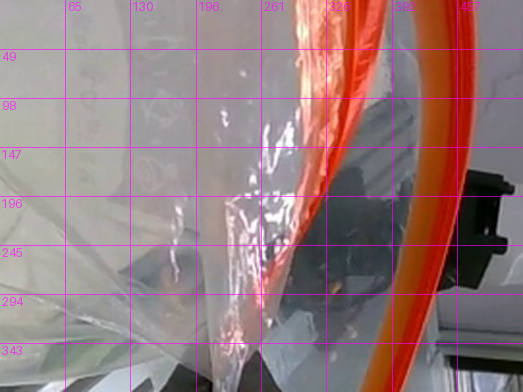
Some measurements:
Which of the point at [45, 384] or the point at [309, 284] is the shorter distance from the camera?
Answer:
point at [45, 384]
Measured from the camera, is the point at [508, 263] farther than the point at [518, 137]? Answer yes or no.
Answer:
No.
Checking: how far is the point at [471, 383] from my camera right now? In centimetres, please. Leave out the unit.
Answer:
106.2
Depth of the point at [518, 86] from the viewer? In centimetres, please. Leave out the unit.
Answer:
81.1
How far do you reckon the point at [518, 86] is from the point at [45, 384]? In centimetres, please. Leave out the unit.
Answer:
62.2
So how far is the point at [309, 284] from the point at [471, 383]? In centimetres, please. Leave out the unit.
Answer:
55.2
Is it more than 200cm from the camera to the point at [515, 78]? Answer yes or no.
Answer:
No.
